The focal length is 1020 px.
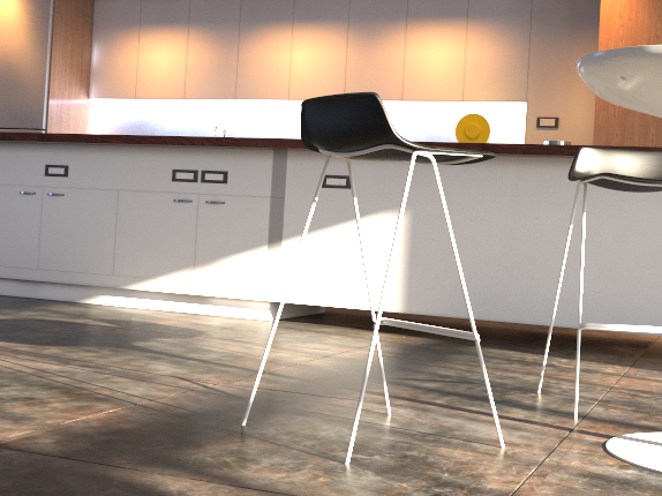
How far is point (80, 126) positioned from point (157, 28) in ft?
3.60

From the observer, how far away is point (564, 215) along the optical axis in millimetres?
4845

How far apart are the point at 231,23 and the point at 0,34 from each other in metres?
1.97

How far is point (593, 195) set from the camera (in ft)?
15.7

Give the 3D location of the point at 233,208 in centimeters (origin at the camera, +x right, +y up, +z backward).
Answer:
(-52, 22, -549)

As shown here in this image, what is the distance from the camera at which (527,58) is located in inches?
298

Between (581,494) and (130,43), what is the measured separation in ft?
24.5

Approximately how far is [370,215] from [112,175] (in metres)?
1.57

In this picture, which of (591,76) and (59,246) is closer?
(591,76)

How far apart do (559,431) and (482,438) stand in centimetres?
28

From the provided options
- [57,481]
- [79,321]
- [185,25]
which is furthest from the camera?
[185,25]

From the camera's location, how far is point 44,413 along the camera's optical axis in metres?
2.60

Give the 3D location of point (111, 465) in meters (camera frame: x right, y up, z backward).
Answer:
(-0.45, -0.44, -2.10)

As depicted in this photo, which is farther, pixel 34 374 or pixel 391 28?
pixel 391 28

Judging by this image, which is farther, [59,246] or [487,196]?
[59,246]

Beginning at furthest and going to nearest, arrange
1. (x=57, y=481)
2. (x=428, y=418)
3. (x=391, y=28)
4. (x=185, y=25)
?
(x=185, y=25), (x=391, y=28), (x=428, y=418), (x=57, y=481)

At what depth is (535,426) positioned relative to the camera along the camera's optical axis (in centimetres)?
282

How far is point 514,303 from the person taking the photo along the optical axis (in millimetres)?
4934

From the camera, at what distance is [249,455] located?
227cm

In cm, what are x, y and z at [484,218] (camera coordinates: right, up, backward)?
(75, 14, -499)

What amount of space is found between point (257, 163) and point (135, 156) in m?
0.77

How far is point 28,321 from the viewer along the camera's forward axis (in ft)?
15.6

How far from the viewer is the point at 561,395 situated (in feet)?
11.2
